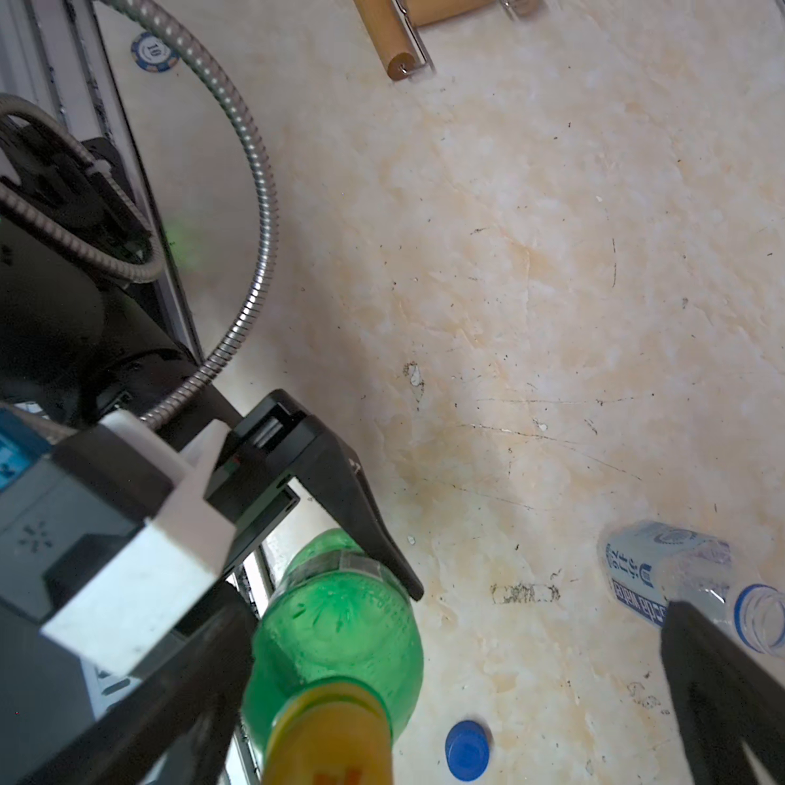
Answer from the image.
1. How far are the gripper fingertips from the yellow cap at (328, 741)? Roughly is fine.
3 centimeters
